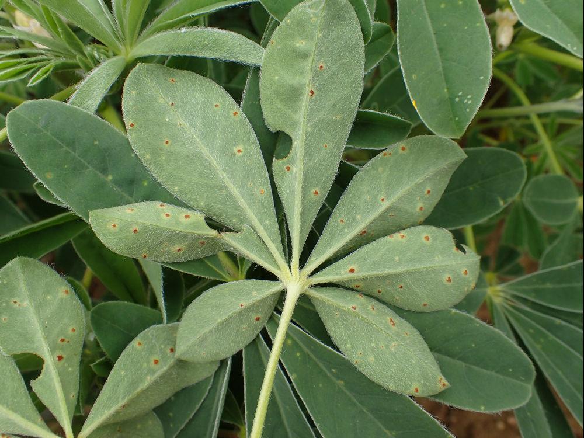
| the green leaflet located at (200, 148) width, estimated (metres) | 0.021 |
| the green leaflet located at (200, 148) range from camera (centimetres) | 15.3 |
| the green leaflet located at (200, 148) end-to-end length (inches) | 2.0 |
